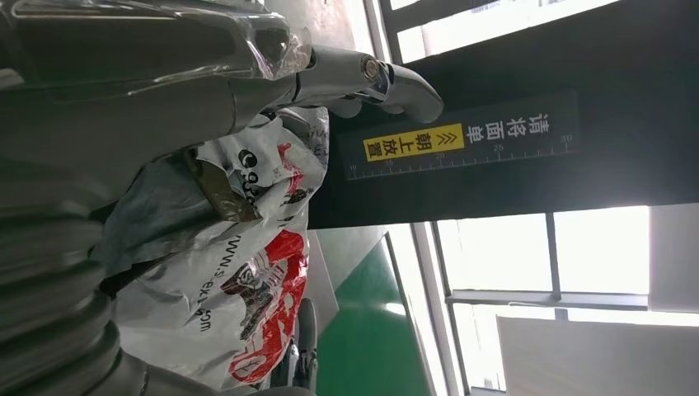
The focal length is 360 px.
The range from the camera to pixel (x=427, y=70) is 29.3 cm.
The depth at pixel (x=419, y=65) is 29.5 cm.
Pixel (x=427, y=70) and pixel (x=419, y=65) sit about 0.8 cm from each other.
